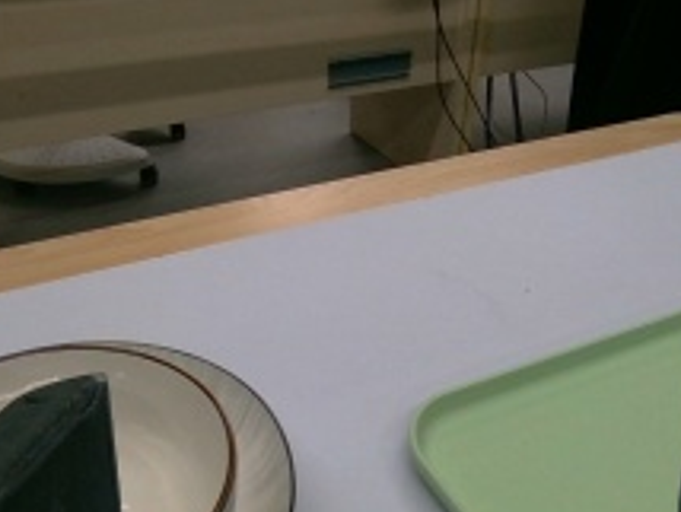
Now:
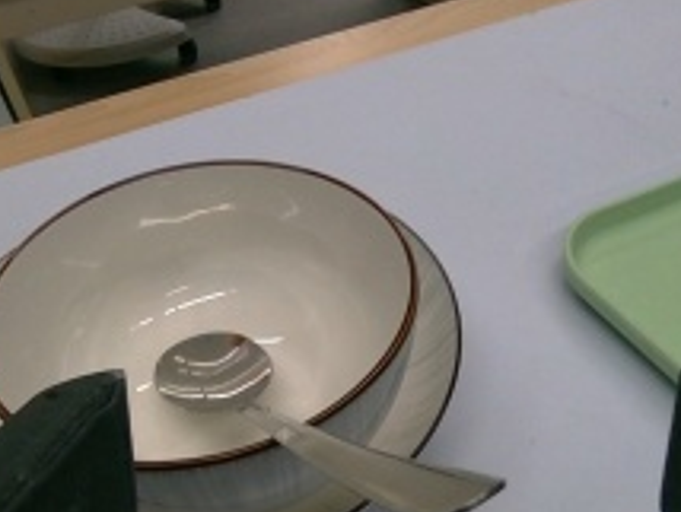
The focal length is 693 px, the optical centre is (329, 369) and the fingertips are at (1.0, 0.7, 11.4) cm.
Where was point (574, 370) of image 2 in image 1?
out of view
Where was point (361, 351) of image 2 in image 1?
out of view
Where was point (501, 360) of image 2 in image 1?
out of view
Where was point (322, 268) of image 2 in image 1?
[170, 446]
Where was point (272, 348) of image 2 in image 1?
out of view
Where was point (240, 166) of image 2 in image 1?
[109, 352]
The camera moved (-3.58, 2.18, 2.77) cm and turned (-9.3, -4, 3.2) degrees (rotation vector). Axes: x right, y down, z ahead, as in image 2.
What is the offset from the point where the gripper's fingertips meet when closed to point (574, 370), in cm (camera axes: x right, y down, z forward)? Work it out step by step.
Same point in image 1: out of view, so can't triangulate
Estimated depth ~ 24.5 cm
Right of the camera = (x - centre x) * depth / focal length = (574 - 329) * 24.5 / 693 = 8.7 cm
Down from the camera = (y - centre y) * depth / focal length = (370 - 369) * 24.5 / 693 = 0.0 cm
From the fingertips = (right, down, depth) - fingertips = (8.7, 0.0, 24.5) - (1.0, 0.7, 11.4) = (7.7, -0.7, 13.1) cm
Between the fingers? no
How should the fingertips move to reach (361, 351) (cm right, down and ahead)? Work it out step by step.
Same point in image 1: out of view, so can't triangulate
Estimated depth ~ 20.8 cm
Right of the camera = (x - centre x) * depth / focal length = (361 - 329) * 20.8 / 693 = 1.0 cm
Down from the camera = (y - centre y) * depth / focal length = (351 - 369) * 20.8 / 693 = -0.5 cm
From the fingertips = (right, down, depth) - fingertips = (1.0, -0.5, 20.8) - (1.0, 0.7, 11.4) = (0.0, -1.2, 9.4) cm
Between the fingers? no
